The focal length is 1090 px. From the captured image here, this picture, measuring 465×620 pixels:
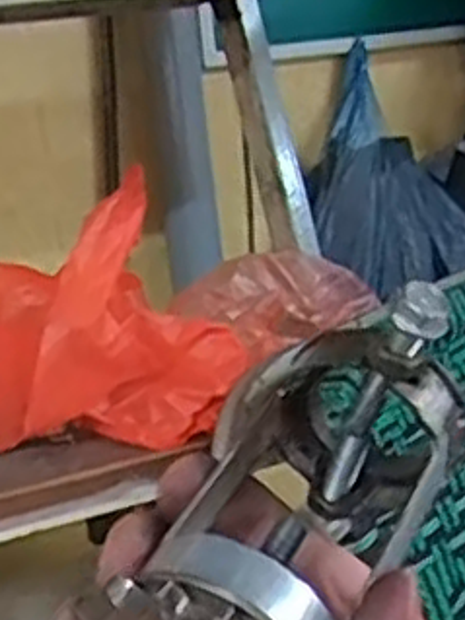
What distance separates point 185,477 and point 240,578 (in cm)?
4.4

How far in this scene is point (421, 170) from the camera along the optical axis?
1525 mm

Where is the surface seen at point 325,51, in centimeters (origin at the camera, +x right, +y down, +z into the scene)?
(13.0, -36.5, 156.7)

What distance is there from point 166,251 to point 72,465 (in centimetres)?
70.2

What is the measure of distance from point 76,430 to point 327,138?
85.1 centimetres

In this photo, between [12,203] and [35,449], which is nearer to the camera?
[35,449]

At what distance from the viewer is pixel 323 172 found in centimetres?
152.8

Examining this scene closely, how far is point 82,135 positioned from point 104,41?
119 millimetres

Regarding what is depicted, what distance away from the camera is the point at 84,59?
1.346 m

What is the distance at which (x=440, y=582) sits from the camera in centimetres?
73.0

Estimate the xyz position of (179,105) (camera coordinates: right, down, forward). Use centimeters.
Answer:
(-6.7, -25.8, 138.8)

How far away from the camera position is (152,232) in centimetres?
145.3

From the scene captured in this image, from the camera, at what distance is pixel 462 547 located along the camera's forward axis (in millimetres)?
760

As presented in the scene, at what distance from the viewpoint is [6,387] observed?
0.776m

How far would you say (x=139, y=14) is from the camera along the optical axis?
1333 mm

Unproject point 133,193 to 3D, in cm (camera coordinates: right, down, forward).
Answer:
(-7.2, -8.5, 79.4)

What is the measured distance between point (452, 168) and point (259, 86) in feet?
1.877

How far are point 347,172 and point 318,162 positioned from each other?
0.048 m

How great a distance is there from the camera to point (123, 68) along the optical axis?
1368 mm
